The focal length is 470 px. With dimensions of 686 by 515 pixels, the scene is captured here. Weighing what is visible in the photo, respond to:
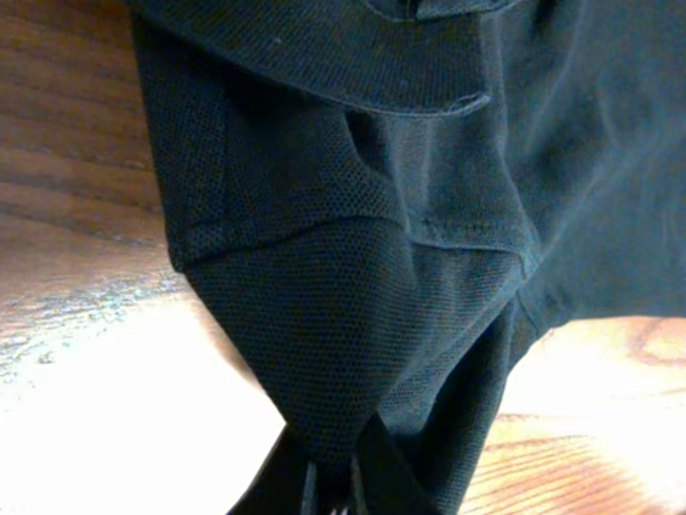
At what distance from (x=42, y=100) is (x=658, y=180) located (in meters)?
0.288

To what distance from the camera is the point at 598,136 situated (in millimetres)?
219

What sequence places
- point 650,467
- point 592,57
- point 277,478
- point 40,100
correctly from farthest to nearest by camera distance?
point 650,467 → point 592,57 → point 40,100 → point 277,478

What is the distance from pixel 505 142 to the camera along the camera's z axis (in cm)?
18.9

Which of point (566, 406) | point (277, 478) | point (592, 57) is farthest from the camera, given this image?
point (566, 406)

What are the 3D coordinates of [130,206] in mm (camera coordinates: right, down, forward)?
(-56, -13, 121)

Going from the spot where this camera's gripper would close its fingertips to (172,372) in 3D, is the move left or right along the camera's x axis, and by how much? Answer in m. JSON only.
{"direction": "left", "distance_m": 0.046}

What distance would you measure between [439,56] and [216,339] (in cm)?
11.7

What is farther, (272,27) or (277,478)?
(272,27)

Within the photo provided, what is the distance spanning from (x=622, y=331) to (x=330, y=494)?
9.80 inches

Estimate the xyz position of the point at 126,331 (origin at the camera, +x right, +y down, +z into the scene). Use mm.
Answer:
(-60, 20, 126)

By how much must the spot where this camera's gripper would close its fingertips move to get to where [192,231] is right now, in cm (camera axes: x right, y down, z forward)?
(-3.3, -4.0, 1.8)

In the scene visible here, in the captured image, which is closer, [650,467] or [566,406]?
[566,406]

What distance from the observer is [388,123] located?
14.8 cm

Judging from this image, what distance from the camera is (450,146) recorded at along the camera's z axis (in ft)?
0.563

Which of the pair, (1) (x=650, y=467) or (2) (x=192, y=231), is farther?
(1) (x=650, y=467)

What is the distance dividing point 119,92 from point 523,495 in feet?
0.862

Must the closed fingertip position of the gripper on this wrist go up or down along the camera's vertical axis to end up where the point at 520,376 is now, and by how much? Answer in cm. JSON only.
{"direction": "down", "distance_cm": 2.3}

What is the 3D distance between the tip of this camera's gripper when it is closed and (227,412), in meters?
0.063

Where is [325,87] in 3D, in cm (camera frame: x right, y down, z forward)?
(-0.5, -4.8, 13.0)

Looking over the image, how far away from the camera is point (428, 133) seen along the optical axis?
0.536ft

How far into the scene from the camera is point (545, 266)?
0.216 m

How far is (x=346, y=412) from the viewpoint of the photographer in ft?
0.274

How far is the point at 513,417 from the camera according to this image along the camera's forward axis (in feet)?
0.751

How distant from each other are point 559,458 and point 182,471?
210mm

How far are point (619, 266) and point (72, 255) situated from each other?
0.840 ft

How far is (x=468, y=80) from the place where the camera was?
160 mm
